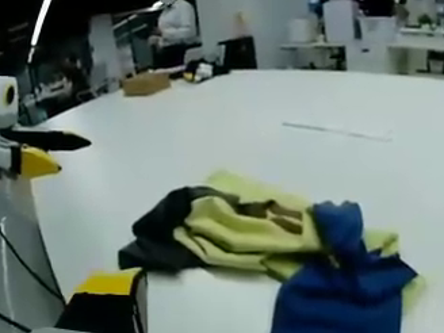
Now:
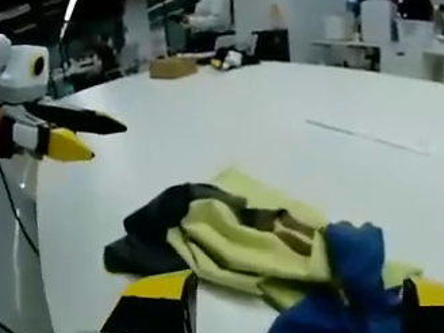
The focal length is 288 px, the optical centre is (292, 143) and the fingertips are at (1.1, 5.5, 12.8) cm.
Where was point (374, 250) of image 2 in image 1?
[353, 221]
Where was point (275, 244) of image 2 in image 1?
[271, 227]
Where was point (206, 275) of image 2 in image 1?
[214, 261]
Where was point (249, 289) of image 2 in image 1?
[254, 266]
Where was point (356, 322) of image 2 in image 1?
[348, 279]
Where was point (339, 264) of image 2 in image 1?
[326, 235]
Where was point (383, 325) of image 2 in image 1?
[371, 277]
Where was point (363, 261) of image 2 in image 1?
[345, 230]
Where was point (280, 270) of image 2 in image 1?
[280, 245]
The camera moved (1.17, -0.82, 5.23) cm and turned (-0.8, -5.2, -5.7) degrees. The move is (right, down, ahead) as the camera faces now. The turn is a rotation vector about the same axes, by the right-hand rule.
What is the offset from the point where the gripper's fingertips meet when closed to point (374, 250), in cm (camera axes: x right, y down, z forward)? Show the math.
Same point in image 1: (353, 221)
Lens distortion: too large to triangulate
Depth ≈ 20.6 cm
Right of the camera ≈ 6.3 cm
Down from the camera ≈ 8.3 cm
From the fingertips = (right, down, depth) − fingertips = (6.3, 8.3, 20.6) − (1.1, 5.5, 12.8) = (5.2, 2.8, 7.8) cm
Between the fingers? no
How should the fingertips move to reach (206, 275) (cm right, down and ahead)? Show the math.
Same point in image 1: (214, 261)
Lens distortion: too large to triangulate
Depth ≈ 24.1 cm
Right of the camera ≈ -8.1 cm
Down from the camera ≈ 12.3 cm
From the fingertips = (right, down, depth) − fingertips = (-8.1, 12.3, 24.1) − (1.1, 5.5, 12.8) = (-9.2, 6.8, 11.3) cm
Between the fingers? no
